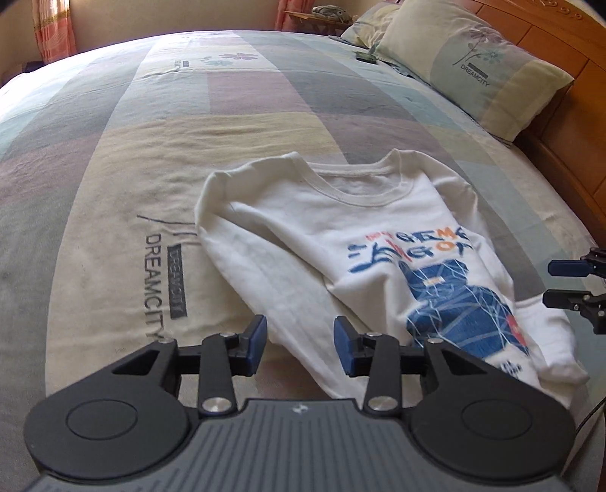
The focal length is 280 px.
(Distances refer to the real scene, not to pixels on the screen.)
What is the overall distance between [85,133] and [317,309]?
43.9cm

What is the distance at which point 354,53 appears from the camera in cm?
92.5

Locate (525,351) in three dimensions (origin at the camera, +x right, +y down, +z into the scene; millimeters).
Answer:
(149, 63, 134)

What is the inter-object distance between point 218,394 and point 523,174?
0.78 m

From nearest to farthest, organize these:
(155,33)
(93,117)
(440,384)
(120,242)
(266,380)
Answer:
1. (440,384)
2. (266,380)
3. (120,242)
4. (93,117)
5. (155,33)

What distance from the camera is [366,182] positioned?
0.35 meters

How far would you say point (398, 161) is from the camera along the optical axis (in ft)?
1.20

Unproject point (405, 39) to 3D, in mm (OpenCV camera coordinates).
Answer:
(375, -769, 733)

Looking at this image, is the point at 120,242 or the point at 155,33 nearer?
the point at 120,242

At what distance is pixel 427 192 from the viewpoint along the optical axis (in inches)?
12.73

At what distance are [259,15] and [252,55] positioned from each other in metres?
1.59

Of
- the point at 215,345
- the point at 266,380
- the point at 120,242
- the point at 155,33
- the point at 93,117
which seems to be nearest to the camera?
the point at 215,345

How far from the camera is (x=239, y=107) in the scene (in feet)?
1.36

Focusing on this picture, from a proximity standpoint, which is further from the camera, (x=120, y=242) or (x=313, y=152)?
(x=313, y=152)

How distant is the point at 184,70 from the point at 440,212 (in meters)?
0.60

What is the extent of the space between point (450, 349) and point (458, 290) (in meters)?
0.12

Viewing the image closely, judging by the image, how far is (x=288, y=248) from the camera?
0.785 ft

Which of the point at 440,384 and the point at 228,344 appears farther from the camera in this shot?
the point at 228,344

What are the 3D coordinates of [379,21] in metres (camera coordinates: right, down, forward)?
(0.386, -1.136, 0.978)

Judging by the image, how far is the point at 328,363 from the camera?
18.5cm

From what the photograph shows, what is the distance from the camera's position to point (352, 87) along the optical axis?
56.7cm

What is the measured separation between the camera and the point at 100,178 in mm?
268

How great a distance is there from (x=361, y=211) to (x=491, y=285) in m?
0.17
